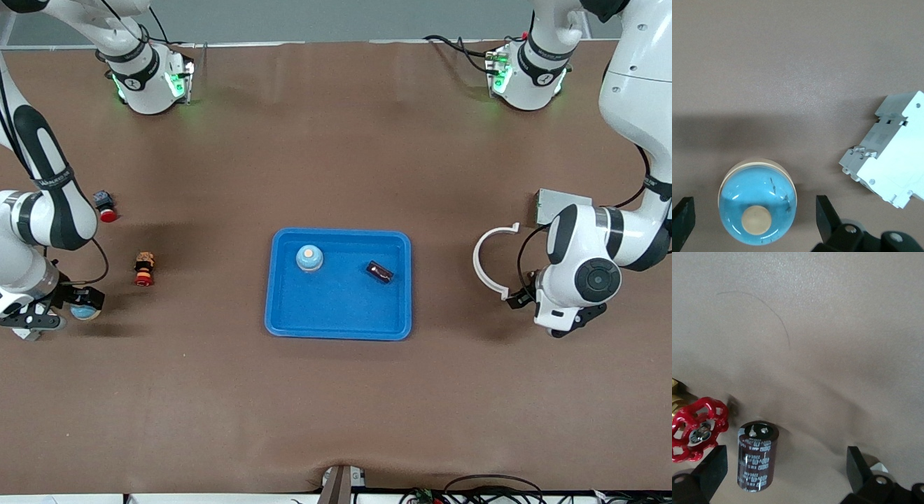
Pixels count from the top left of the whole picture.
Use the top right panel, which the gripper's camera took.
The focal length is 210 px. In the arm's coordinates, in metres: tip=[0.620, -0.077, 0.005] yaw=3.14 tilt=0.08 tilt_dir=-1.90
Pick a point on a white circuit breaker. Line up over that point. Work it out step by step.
White circuit breaker: pixel (896, 156)
Where the gripper would land: (755, 200)
Gap right in the picture ≈ 0.098 m
Gap up in the picture ≈ 0.037 m
Picture right, in the arm's axes = (cos(yaw), sin(yaw)) = (cos(3.14), sin(3.14)) = (-1.000, 0.002)
Picture up, in the arm's axes = (-sin(yaw), cos(yaw)) = (-0.002, -1.000)
Move = gap right × picture right + gap up × picture up = 0.098 × (-1.000, 0.002) + 0.037 × (-0.002, -1.000) = (-0.098, -0.037) m
New position = tip + move = (0.620, -0.077) + (-0.098, -0.037) = (0.522, -0.114) m
Distance to move = √((-0.098)² + (-0.037)²) = 0.105 m
Lined up before the move (within 0.02 m)? 0.105 ≥ 0.02, so no
